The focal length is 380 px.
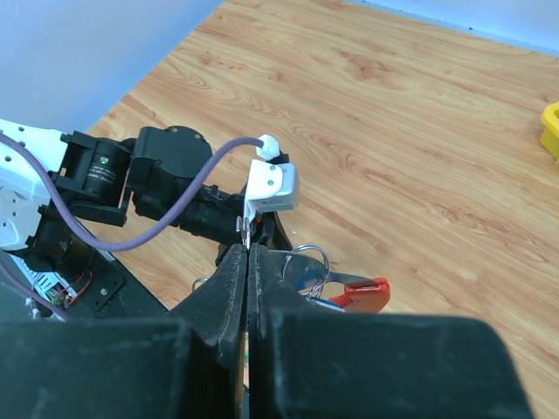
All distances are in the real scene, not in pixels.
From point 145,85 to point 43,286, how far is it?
47.0 cm

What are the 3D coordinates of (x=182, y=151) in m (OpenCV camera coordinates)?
(-0.090, -0.054, 0.340)

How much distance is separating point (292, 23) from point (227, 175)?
397mm

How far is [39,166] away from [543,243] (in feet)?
1.96

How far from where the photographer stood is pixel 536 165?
1.856 ft

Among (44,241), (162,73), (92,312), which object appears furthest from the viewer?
(162,73)

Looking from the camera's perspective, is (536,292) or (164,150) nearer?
(164,150)

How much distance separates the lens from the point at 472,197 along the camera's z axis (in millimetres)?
560

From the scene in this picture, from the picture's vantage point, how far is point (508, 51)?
670 mm

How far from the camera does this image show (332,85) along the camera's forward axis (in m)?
0.71

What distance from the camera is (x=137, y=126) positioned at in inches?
29.65

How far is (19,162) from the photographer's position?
1.051 ft

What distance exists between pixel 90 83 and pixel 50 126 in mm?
127

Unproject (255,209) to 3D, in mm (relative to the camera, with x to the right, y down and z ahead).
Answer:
(-24, 0, 365)

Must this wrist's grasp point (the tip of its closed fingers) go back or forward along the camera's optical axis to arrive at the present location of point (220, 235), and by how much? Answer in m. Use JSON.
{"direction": "forward", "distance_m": 0.252}

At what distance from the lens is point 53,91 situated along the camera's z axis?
0.73m

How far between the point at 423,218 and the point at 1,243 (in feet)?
1.90

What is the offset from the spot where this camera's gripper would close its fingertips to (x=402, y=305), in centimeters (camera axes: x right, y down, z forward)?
(17.9, 11.0, 35.9)

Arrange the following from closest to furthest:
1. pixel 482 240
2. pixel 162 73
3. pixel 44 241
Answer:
pixel 44 241 → pixel 482 240 → pixel 162 73

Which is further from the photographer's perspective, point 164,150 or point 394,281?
point 394,281

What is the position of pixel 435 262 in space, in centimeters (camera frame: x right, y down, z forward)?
(21.0, 7.1, 52.7)

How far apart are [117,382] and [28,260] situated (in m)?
0.58

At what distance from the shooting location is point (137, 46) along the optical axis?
2.718 ft

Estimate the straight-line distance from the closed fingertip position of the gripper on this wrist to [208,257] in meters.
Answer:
0.45

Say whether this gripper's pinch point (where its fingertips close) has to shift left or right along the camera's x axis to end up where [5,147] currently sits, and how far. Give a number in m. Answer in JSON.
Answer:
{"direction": "left", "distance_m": 0.230}

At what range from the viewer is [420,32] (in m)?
0.73

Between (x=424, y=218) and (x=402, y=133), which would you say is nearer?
(x=424, y=218)
